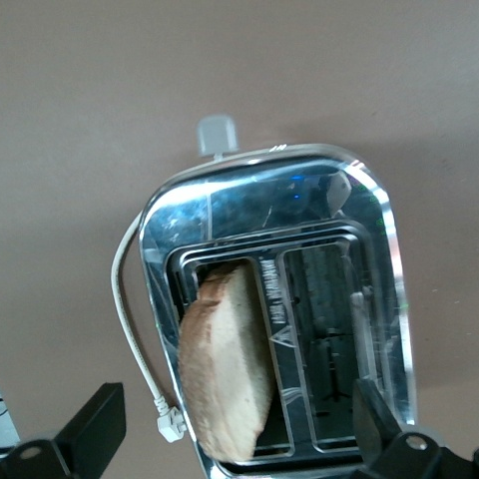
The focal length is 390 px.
TCP lateral offset to the slice at (226, 368)	Left: 11 mm
fingertip plane to the slice at (226, 368)	45 mm
